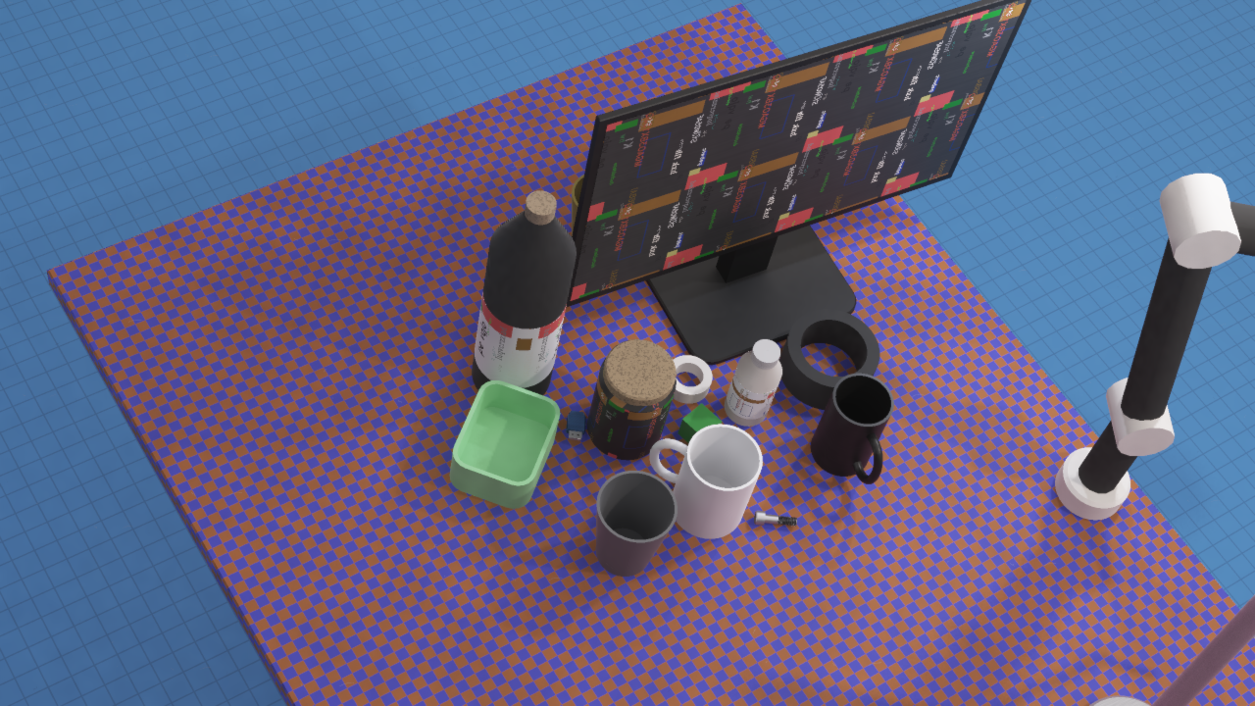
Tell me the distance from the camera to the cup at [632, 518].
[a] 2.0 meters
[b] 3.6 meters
[a]
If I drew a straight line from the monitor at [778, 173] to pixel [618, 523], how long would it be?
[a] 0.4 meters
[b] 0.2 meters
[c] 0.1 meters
[a]
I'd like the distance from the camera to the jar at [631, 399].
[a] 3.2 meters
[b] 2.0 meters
[b]
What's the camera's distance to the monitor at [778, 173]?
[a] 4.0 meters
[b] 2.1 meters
[b]
